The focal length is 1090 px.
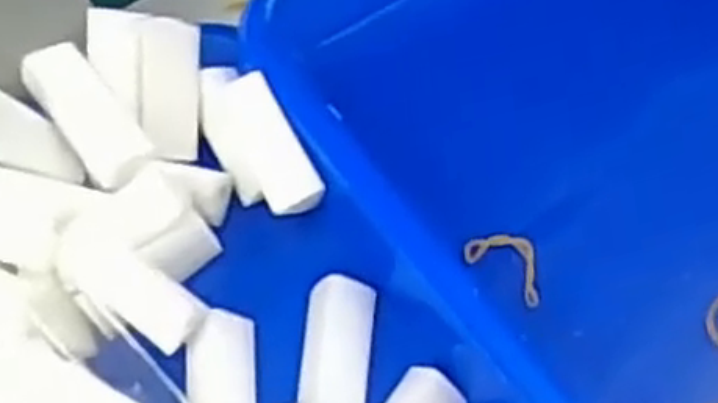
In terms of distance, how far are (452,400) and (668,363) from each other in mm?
69

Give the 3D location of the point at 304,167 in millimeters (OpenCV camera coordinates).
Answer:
(-17, -11, 354)

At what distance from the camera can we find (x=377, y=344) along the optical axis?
34.4 centimetres

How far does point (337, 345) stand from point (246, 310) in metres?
0.04

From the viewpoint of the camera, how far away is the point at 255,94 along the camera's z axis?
0.36 meters

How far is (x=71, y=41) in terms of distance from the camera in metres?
0.37

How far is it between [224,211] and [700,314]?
0.16m

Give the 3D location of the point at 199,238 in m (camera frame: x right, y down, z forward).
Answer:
(-0.050, 0.012, 0.357)

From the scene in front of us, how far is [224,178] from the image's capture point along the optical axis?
0.37m

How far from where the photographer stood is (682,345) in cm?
32.9

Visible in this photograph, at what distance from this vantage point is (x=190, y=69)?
0.37 m

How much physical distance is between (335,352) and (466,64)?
0.432 ft

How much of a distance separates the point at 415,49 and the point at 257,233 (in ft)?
0.31

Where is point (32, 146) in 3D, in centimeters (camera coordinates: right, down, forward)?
(-10.2, -1.7, 36.4)

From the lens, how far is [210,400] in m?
0.34

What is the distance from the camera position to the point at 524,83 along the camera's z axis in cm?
40.6

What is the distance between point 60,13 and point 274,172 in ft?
0.28

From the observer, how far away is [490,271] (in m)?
0.35
